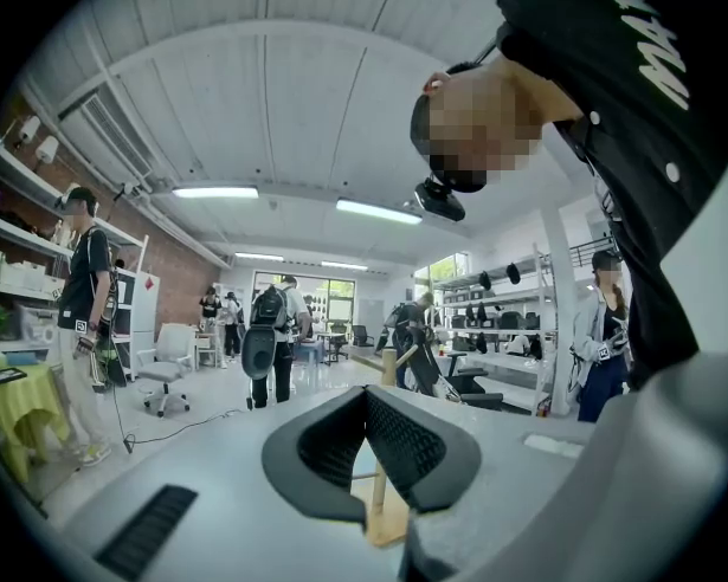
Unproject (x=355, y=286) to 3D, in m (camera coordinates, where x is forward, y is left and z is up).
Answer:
(6.065, 0.284, 0.142)

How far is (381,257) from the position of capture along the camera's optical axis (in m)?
4.75

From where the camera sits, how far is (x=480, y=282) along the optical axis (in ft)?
7.61

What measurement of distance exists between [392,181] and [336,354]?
14.477 feet

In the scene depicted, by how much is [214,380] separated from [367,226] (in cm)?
402.8

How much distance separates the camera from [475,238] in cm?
314.6

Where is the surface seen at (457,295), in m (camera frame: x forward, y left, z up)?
(3.097, -1.741, -0.073)

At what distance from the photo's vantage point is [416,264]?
16.313 ft

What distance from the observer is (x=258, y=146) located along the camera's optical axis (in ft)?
5.23

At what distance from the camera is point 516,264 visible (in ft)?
6.38

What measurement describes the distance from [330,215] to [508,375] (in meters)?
4.46

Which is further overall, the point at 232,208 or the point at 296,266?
the point at 296,266

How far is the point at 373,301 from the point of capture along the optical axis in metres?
6.14

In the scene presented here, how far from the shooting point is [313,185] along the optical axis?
7.706 feet

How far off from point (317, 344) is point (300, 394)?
0.94 meters

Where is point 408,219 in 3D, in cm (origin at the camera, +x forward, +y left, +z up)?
(246.0, -65.2, 104.7)

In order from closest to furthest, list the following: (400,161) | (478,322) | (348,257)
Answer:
(400,161)
(478,322)
(348,257)

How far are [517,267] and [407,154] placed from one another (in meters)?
2.12

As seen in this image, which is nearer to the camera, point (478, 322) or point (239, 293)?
point (478, 322)

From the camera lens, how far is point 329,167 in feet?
6.64

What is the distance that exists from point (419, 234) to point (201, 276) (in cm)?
607.5

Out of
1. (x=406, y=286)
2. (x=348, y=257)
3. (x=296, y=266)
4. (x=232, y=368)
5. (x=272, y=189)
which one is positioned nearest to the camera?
(x=272, y=189)

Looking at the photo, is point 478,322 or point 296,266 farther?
point 296,266
